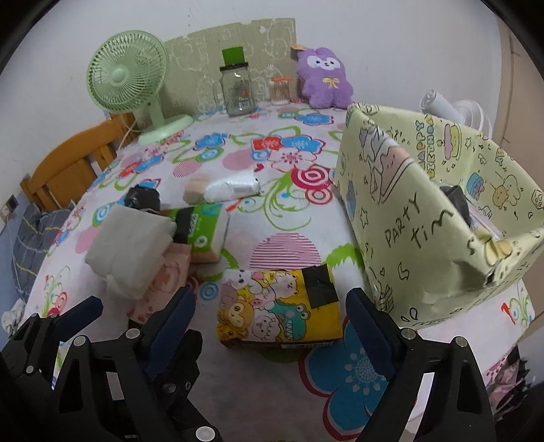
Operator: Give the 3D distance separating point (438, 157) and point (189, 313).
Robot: 26 cm.
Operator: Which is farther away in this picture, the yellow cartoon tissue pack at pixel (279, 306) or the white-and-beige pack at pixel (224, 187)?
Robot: The white-and-beige pack.
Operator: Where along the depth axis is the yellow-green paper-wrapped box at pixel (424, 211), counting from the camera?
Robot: 7 cm.
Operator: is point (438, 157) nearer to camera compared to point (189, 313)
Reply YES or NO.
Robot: NO.
